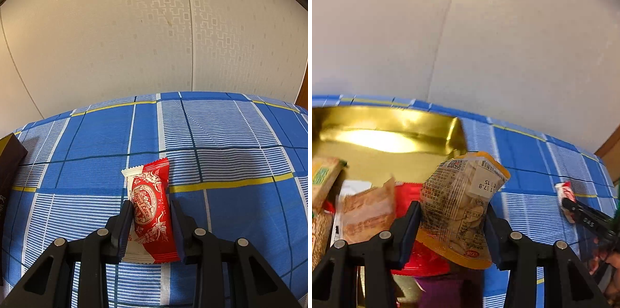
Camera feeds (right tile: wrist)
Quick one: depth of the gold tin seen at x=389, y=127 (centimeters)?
Somewhere near 23.7 centimeters.
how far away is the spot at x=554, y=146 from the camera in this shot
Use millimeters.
392 millimeters from the camera.
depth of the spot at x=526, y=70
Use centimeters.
Maybe 31.1 centimeters.
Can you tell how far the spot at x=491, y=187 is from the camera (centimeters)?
Maybe 11.2 centimeters.
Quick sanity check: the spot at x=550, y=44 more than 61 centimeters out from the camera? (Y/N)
N.
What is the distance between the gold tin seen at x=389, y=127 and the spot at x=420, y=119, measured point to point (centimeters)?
~5.5 centimeters
